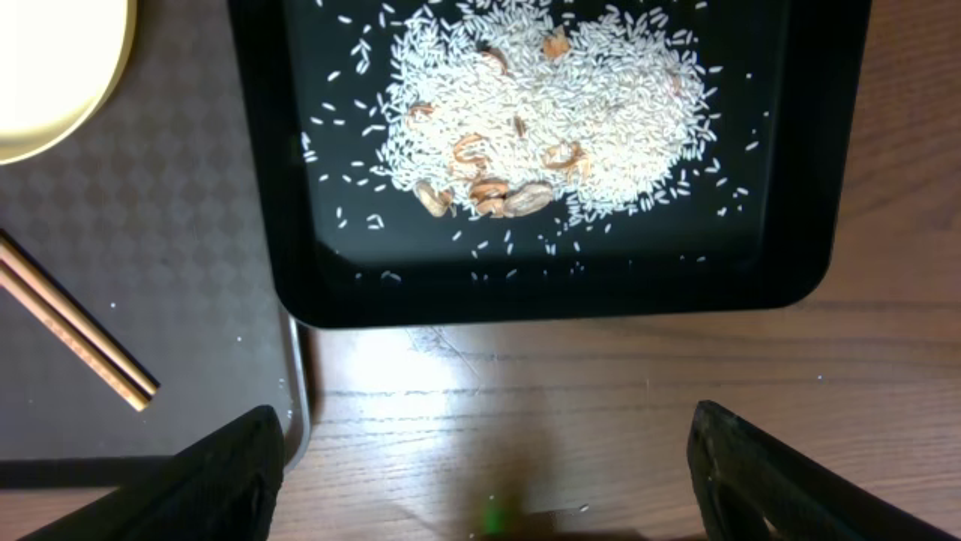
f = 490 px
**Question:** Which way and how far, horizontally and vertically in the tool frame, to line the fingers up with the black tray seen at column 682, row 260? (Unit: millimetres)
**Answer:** Aligning the claw with the black tray seen at column 682, row 260 in the gripper's own frame takes 115 millimeters right and 39 millimeters down.

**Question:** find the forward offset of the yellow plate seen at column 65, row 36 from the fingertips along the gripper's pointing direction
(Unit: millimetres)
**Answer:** The fingertips would come level with the yellow plate after a forward move of 191 millimeters.

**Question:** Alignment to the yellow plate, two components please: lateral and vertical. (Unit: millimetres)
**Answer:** The in-plane displacement between the gripper axis and the yellow plate amounts to 204 millimeters left and 76 millimeters up.

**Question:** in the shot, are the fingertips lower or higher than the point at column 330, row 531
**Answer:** The fingertips are higher in the shot.

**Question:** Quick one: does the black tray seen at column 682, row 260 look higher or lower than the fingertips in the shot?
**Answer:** The black tray seen at column 682, row 260 is higher in the shot.

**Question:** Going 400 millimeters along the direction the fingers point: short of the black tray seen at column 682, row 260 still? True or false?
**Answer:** false

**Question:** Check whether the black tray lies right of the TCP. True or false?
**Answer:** true

